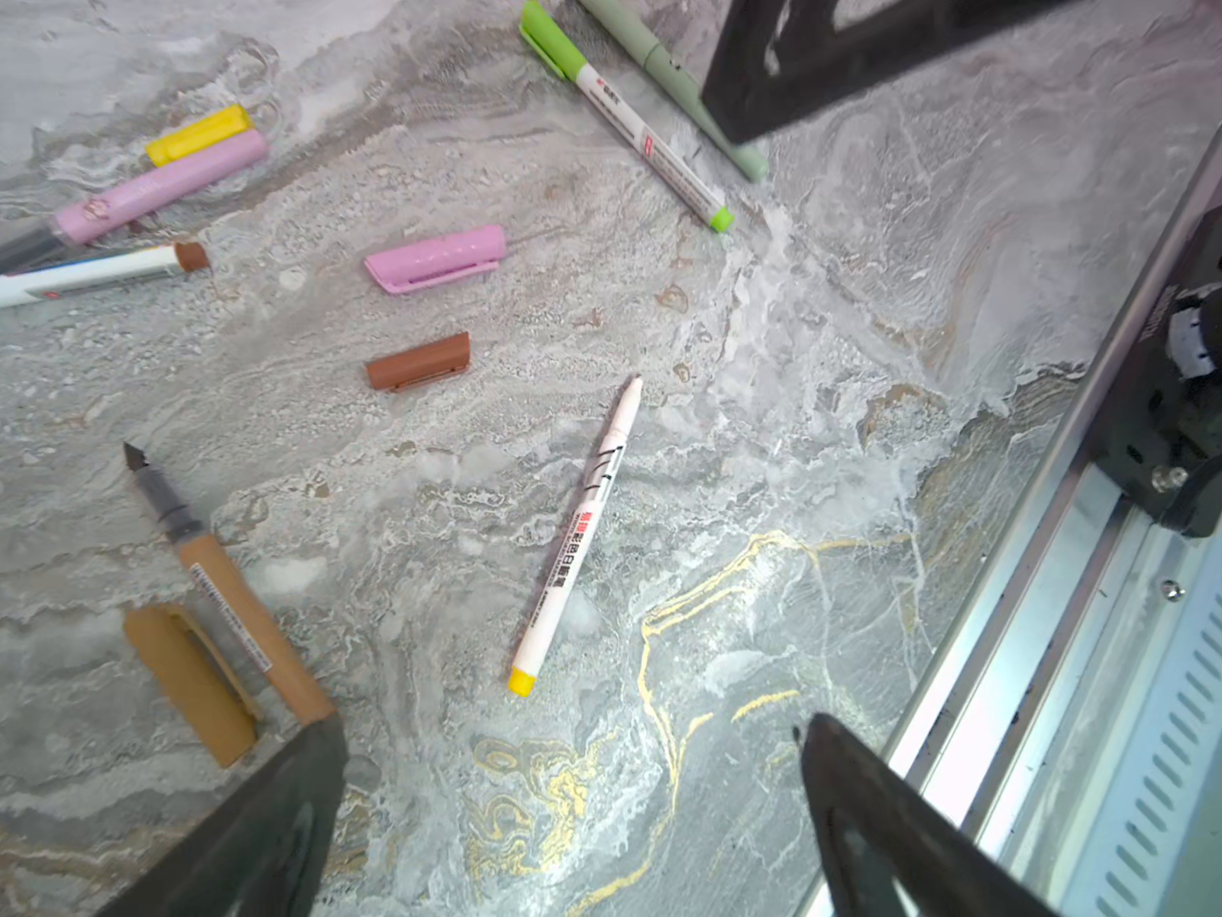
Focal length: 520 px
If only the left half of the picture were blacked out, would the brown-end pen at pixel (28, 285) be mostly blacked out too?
Yes.

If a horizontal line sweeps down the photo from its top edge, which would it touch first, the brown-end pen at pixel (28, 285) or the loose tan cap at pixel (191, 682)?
The brown-end pen.

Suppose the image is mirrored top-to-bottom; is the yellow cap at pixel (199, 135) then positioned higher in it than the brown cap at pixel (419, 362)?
No.

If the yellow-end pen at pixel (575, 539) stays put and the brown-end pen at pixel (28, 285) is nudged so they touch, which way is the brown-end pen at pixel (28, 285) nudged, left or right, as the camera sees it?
Right.

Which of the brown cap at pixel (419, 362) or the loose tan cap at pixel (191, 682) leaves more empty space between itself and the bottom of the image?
The brown cap.

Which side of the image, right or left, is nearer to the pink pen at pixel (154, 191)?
Left.

